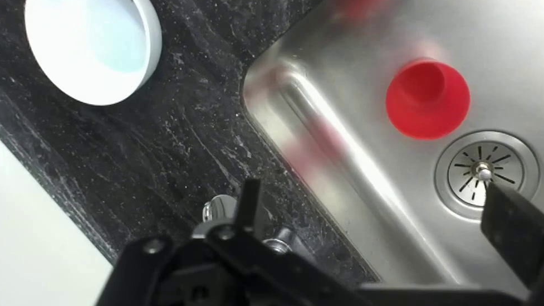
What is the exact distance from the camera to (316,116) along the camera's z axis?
0.475 metres

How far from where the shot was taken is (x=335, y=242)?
394 millimetres

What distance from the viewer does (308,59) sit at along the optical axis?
464 millimetres

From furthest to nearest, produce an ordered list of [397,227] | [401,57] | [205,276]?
[397,227] → [401,57] → [205,276]

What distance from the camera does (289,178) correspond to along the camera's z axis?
385 mm

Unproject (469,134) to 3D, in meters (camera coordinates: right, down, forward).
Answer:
(0.232, -0.022, 0.466)

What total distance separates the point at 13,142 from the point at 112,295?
299 mm

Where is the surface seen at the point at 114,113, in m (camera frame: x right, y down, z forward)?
(-0.158, -0.040, 0.424)

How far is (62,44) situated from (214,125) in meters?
0.150

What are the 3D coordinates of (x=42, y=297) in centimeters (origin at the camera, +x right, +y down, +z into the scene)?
(-16.3, 10.3, 30.5)

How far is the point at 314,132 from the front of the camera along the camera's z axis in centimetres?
47.7

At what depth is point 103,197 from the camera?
1.205 ft

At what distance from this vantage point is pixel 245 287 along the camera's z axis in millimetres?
101

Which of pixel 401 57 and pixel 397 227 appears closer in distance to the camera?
pixel 401 57

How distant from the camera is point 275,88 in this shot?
0.465 meters

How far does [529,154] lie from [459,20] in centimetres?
17.4

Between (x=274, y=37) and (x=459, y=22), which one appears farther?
(x=459, y=22)

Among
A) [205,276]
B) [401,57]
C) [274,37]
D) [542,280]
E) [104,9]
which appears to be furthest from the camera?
[401,57]

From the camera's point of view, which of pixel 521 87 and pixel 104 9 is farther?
pixel 521 87

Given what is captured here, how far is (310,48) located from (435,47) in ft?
0.452

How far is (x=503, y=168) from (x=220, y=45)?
1.194 feet

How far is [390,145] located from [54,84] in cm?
36.1

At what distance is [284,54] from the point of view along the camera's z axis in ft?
1.487
